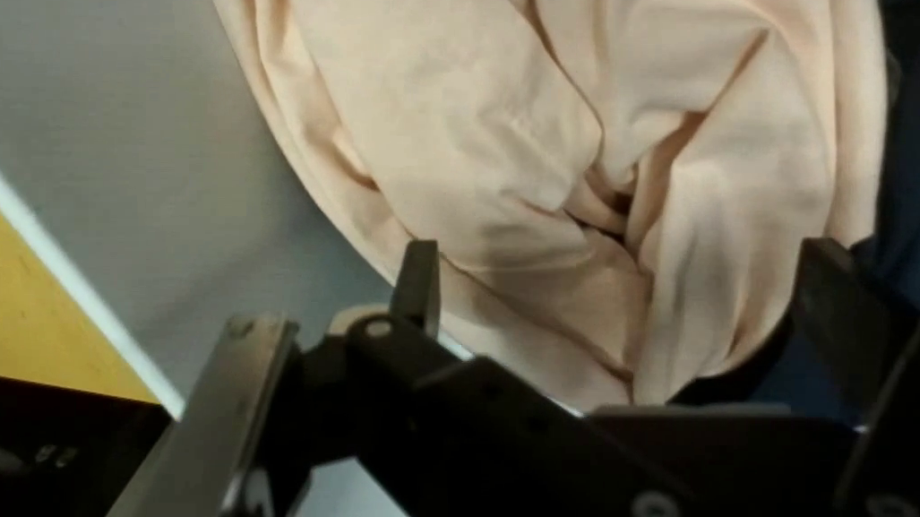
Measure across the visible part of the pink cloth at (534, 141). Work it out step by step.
Real size ≈ 17.5 cm
Edges: (277, 141), (883, 141)
Apparent size = 883 - 277 = 606 px
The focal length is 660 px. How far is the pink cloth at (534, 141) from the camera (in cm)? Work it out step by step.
Distance = focal length · real size / apparent size = 660 · 17.5 / 606 = 19.1 cm
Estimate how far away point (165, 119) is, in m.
0.176
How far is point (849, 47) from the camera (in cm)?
16.4
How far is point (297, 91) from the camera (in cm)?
19.7
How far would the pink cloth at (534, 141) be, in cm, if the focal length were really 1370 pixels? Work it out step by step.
Distance = focal length · real size / apparent size = 1370 · 17.5 / 606 = 39.6 cm
